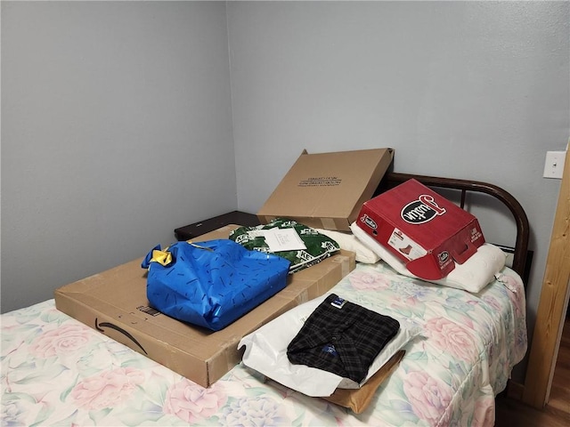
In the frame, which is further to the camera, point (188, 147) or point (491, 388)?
point (188, 147)

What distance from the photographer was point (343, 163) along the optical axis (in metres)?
1.88

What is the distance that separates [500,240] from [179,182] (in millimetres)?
1674

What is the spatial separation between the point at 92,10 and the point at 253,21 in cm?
87

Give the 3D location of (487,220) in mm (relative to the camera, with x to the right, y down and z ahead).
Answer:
(882, 29, 1669)

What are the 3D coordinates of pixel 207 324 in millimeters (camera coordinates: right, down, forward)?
(-211, 304, 1052)

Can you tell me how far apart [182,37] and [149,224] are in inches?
41.2

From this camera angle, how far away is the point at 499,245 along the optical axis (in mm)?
1660

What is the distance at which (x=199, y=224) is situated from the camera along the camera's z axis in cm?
234

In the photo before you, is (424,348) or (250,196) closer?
(424,348)

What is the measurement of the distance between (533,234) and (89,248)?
2.00 metres

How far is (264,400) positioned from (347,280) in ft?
2.20

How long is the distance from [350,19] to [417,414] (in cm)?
171

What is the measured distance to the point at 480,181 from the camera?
64.9 inches

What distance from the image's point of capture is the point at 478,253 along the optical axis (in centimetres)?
145

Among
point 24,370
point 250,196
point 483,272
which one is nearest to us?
point 24,370

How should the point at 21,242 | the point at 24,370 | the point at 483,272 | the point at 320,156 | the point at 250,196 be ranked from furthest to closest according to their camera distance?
the point at 250,196 > the point at 320,156 > the point at 21,242 > the point at 483,272 > the point at 24,370

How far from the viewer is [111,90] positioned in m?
1.85

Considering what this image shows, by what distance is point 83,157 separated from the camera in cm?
178

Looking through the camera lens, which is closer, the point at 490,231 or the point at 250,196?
the point at 490,231

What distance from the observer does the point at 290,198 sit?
1887 mm

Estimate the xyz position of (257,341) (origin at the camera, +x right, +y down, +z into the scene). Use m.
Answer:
(-0.07, 0.33, 0.99)

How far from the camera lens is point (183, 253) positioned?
1241mm
